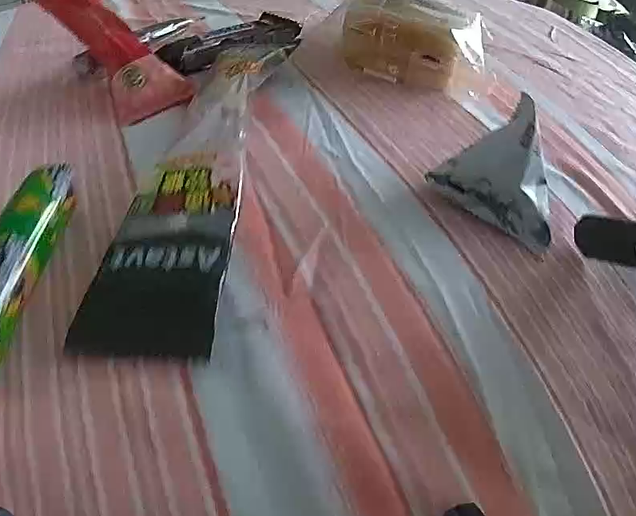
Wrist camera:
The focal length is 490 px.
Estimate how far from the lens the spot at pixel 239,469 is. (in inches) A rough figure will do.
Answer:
4
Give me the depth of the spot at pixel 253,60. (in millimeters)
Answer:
227
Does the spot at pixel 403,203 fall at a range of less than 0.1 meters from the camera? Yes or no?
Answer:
no
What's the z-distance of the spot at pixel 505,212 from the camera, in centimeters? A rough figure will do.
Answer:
19
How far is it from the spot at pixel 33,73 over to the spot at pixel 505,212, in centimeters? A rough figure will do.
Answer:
29
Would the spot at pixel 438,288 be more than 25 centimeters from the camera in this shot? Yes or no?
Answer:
no
